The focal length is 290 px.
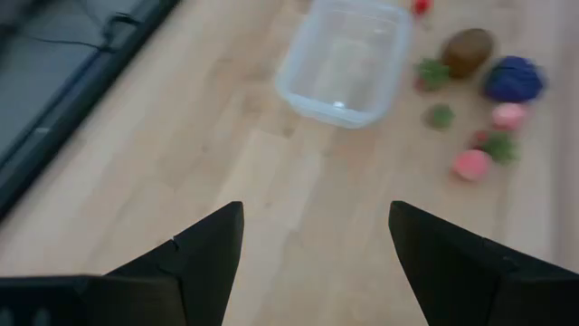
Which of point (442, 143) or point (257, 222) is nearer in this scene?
point (257, 222)

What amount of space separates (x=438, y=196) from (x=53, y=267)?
1.327 feet

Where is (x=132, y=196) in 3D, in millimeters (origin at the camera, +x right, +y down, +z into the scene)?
(-178, 34, 325)

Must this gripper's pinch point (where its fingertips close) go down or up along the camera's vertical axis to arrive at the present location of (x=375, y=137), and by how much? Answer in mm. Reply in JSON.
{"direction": "up", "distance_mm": 52}

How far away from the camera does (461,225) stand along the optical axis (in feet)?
0.965

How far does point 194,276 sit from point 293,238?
0.237 m

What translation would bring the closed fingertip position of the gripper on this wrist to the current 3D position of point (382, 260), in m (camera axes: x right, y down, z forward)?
(0.078, 0.073, 0.174)

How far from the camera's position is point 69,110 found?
14.19 inches

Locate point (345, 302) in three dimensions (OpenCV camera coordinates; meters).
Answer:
(0.049, 0.126, 0.270)

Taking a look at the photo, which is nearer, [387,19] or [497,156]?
[497,156]

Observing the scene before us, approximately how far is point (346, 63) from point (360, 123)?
10.4 centimetres

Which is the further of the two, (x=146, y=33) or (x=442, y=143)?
(x=146, y=33)

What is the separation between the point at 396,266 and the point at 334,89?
0.721 feet

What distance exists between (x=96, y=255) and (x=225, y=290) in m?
0.286

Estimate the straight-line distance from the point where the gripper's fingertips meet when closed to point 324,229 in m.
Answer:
0.197

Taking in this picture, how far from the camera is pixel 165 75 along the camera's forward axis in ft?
1.299

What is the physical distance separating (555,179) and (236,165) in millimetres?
345

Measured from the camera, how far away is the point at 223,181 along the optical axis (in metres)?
0.326

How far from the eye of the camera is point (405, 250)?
9.4 cm

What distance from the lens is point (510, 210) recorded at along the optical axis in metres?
0.297

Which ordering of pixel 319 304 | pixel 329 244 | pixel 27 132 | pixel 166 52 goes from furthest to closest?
pixel 27 132 → pixel 166 52 → pixel 329 244 → pixel 319 304

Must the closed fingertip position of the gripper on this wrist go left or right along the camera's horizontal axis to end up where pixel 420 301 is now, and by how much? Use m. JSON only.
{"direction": "right", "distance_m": 0.028}

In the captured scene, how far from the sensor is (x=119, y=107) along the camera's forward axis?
37.7cm

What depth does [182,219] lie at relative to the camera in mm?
311

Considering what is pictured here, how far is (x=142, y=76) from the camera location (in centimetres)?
39.7

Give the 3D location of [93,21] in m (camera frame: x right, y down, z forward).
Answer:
(-1.159, -0.843, 1.693)

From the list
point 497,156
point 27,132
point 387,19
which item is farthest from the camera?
point 27,132
